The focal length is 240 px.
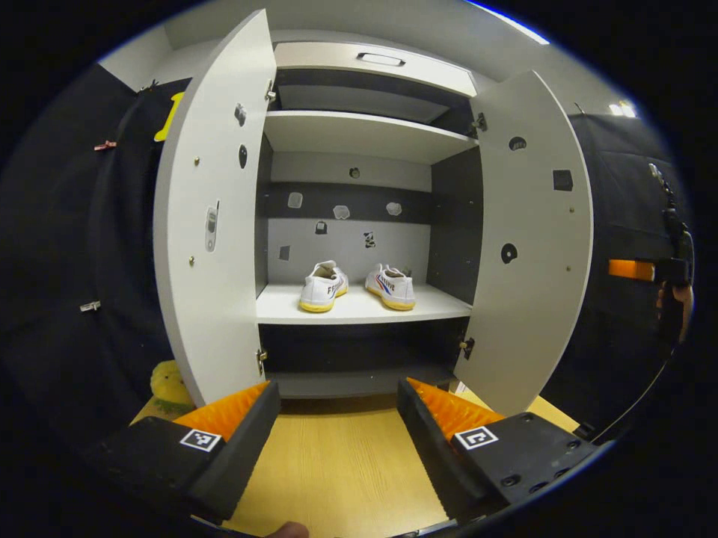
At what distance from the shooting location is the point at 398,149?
574mm

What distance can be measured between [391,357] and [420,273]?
31.3 cm

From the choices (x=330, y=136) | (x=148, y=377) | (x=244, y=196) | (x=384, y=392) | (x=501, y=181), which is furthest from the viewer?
(x=148, y=377)

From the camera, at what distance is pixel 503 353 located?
1.179 ft

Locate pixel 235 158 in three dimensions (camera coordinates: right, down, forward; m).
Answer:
(-0.156, -0.165, 0.249)

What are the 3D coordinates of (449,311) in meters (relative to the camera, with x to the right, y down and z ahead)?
(0.192, 0.101, 0.468)

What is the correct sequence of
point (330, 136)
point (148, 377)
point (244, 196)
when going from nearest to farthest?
1. point (244, 196)
2. point (330, 136)
3. point (148, 377)

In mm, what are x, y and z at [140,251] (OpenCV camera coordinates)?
(-759, -73, 576)

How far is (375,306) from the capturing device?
502 mm

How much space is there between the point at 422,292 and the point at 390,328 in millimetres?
183

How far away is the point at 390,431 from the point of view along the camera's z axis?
1.400ft

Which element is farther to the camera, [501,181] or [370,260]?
[370,260]

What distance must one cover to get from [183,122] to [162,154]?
0.108ft

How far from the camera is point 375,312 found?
0.463 m

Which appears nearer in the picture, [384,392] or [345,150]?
[384,392]

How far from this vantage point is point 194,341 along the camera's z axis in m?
0.170

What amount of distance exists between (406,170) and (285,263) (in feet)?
1.614

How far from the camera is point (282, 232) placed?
64.2cm

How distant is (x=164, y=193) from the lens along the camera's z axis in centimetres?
12.2

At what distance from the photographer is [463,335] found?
1.636 feet

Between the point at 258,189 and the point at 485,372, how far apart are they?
2.098 ft

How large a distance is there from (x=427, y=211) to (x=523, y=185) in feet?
1.309

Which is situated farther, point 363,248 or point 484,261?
point 363,248
